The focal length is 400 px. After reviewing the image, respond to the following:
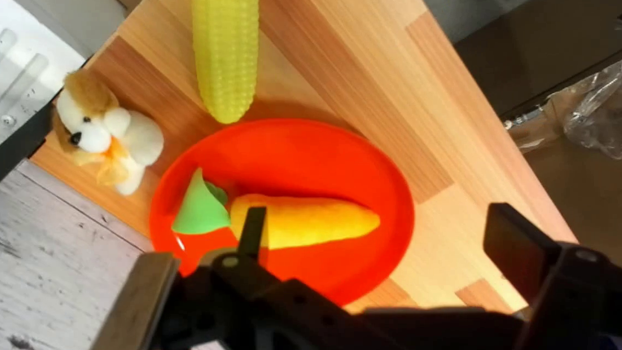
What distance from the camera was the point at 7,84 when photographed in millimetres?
234

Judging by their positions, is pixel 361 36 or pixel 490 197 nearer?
pixel 361 36

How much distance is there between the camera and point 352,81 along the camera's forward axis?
0.241 m

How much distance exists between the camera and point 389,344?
0.242 feet

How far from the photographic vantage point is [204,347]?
29.8cm

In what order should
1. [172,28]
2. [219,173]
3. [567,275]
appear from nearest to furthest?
[567,275], [172,28], [219,173]

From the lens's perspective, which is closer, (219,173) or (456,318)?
(456,318)

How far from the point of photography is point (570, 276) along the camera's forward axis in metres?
0.106

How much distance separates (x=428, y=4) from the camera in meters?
0.778

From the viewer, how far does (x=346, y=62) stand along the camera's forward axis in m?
0.234

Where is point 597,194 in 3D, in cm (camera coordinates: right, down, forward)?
(59.4, 4.0, 83.7)

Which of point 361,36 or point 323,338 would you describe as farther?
point 361,36

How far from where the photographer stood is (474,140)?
0.268 metres

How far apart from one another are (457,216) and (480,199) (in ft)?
0.071

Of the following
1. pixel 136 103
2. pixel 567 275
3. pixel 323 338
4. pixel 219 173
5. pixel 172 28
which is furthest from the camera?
pixel 219 173

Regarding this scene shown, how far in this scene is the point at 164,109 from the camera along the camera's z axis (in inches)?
9.69

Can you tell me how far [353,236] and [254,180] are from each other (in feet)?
0.261

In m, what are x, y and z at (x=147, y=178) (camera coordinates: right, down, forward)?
(-0.112, 0.002, 0.275)

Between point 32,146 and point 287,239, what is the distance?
151 mm

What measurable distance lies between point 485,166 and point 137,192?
24.4cm

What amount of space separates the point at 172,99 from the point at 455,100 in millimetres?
174

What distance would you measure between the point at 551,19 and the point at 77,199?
0.721m

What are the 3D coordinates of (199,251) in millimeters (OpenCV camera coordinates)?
(-85, 58, 305)
